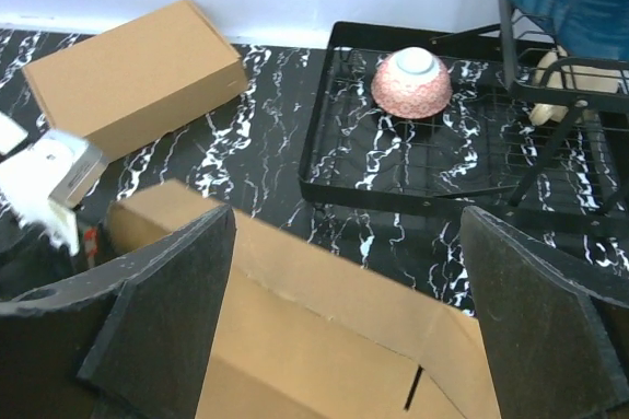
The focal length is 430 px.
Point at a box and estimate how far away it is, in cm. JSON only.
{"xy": [131, 84], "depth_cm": 59.1}
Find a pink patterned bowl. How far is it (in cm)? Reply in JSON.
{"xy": [410, 88], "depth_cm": 58.2}
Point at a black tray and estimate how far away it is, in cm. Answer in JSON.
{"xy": [479, 153], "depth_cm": 60.0}
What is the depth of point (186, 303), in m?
0.106
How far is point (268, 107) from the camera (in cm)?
64.9
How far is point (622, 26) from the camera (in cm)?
35.7
